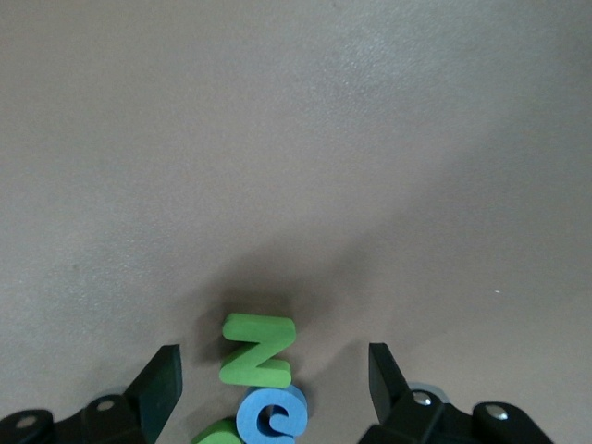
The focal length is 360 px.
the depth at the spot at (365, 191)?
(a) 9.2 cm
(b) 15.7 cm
b
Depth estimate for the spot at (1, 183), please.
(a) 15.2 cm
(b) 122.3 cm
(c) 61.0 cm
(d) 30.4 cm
a
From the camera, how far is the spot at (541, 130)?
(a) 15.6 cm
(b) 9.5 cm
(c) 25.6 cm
a
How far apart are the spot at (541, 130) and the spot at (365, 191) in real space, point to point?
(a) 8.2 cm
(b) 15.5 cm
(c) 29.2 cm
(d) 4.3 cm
a
